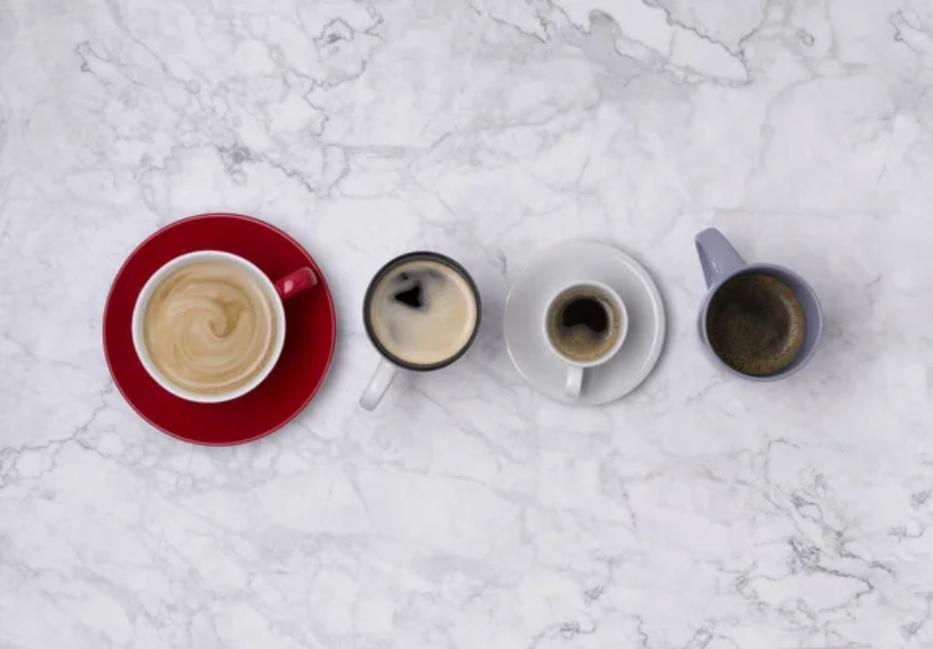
The gray ceramic mug located at 734,266 — how long is it, in cm?
=> 10.7
Quick check: width of the red saucer located at 294,354, in cm?
=> 15.8
How long is the white cup with black coffee located at 419,318 please, in cm?
=> 11.6
